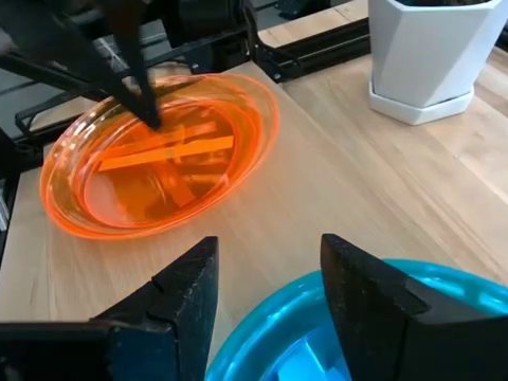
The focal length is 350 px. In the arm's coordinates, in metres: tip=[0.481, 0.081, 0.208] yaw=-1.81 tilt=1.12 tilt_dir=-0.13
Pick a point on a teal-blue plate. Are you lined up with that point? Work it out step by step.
Teal-blue plate: at (302, 330)
Where the gripper would land if it went straight down: (288, 310)
Error right in the picture ≈ 0.004 m
Error up in the picture ≈ -0.005 m
Picture right, in the arm's axes = (cos(yaw), sin(yaw)) = (cos(-1.81), sin(-1.81)) = (-0.237, -0.972)
Picture up, in the arm's axes = (-sin(yaw), cos(yaw)) = (0.972, -0.237)
Move = error right × picture right + error up × picture up = 0.004 × (-0.237, -0.972) + (-0.005) × (0.972, -0.237) = (-0.006, -0.003) m
New position = tip + move = (0.481, 0.081) + (-0.006, -0.003) = (0.475, 0.078) m
Distance to move = √((-0.006)² + (-0.003)²) = 0.007 m
Lined up (within 0.02 m)? 0.007 < 0.02, so yes
